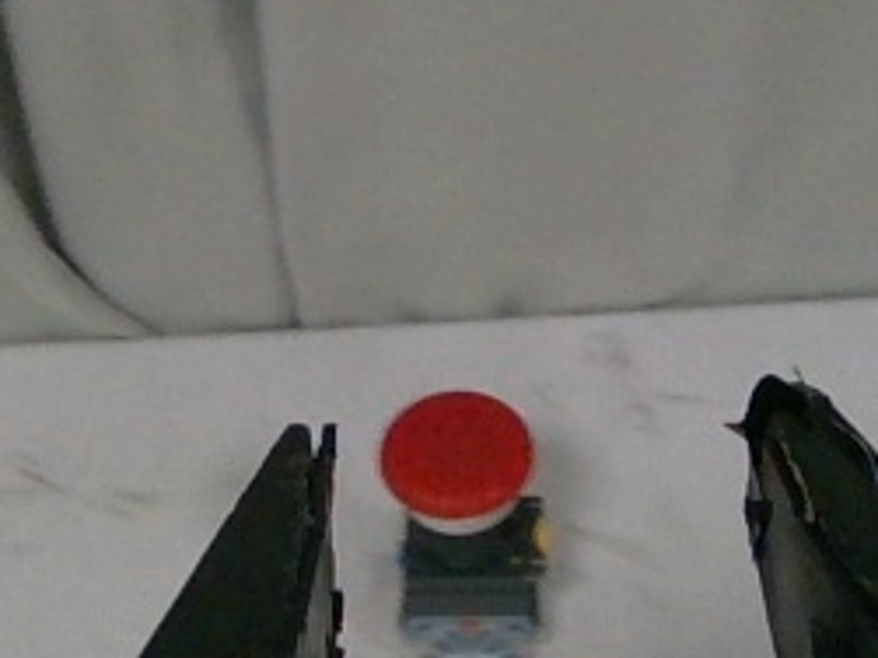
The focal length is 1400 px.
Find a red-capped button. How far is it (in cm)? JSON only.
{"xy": [456, 449], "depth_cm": 33.5}
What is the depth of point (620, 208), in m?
0.423
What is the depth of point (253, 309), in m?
0.464
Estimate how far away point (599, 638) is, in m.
0.373
